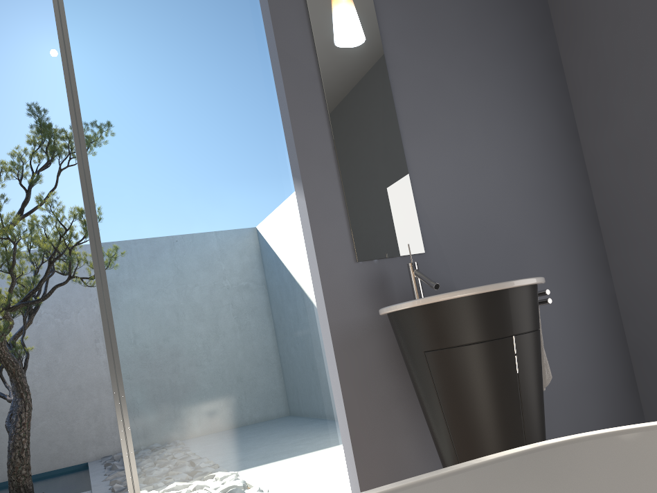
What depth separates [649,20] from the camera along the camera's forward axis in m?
2.98

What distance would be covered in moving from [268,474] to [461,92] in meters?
2.07

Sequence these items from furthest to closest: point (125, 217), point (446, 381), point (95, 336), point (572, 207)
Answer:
point (95, 336), point (572, 207), point (125, 217), point (446, 381)

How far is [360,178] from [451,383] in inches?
42.4

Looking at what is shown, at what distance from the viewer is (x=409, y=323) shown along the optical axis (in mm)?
2238

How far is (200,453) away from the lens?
241 centimetres

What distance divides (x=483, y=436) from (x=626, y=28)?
219cm

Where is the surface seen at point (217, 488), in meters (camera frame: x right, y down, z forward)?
(-0.45, 0.97, 2.40)

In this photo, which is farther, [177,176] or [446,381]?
[177,176]

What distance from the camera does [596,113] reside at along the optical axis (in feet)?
10.8

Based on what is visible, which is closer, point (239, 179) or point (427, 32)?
point (239, 179)

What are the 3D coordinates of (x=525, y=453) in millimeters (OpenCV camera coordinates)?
(329, 345, 1002)

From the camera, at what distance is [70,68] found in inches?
100

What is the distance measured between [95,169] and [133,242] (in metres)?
0.33

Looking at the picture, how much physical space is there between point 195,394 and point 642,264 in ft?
7.51

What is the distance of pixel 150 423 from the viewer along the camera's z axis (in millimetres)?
2366

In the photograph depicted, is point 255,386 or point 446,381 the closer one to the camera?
point 446,381

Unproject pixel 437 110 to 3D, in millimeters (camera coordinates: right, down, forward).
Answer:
(537, -669, 3084)

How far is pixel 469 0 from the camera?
332cm

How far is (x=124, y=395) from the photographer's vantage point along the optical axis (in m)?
2.34

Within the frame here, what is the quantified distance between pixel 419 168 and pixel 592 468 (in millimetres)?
2095

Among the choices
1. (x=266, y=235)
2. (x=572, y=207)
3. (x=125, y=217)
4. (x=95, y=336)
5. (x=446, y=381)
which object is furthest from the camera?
(x=95, y=336)

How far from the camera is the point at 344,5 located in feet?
9.65
